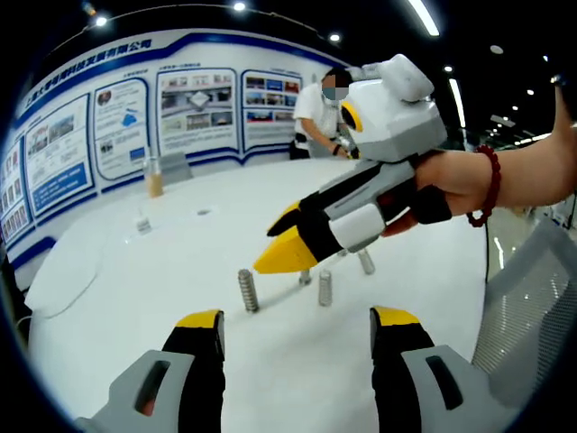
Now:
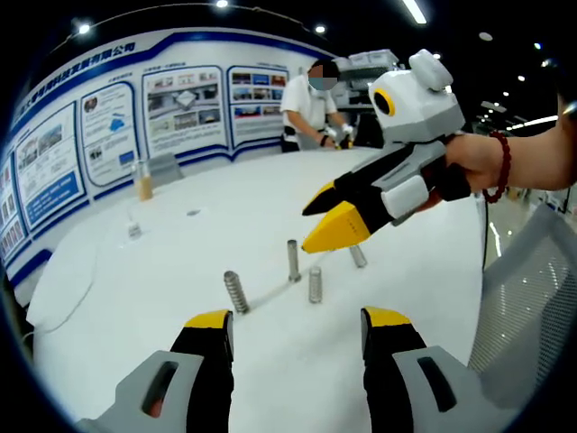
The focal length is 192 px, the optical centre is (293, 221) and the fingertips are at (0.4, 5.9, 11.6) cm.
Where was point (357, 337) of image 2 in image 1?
[365, 337]
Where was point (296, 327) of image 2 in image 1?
[305, 328]
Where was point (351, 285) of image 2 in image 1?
[359, 290]
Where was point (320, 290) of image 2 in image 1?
[330, 293]
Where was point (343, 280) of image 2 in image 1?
[351, 285]
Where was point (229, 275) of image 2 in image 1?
[243, 273]
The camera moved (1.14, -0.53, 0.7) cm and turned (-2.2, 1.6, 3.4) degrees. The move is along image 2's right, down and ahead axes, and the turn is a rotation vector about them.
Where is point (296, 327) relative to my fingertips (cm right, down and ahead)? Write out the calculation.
In image 1: (305, 328)
Lens distortion: too large to triangulate
Depth by eye ~ 17.7 cm
Right of the camera ~ 0.3 cm
Down from the camera ~ 11.1 cm
From the fingertips = (right, down, depth) - fingertips = (0.3, 11.1, 17.7) - (0.4, 5.9, 11.6) = (-0.1, 5.2, 6.1) cm
Between the fingers? no
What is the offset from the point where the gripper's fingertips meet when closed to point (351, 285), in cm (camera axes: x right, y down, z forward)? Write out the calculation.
In image 1: (359, 290)
Lens distortion: small
Corrected for the turn = (359, 290) rotated by (2.2, -1.6, -3.4) degrees = (356, 277)
Parallax in y = 277 - 285 = -8 px, too small to triangulate
Depth by eye ~ 22.4 cm
Right of the camera ~ 7.3 cm
Down from the camera ~ 8.1 cm
From the fingertips = (right, down, depth) - fingertips = (7.3, 8.1, 22.4) - (0.4, 5.9, 11.6) = (6.9, 2.2, 10.8) cm
Between the fingers? no
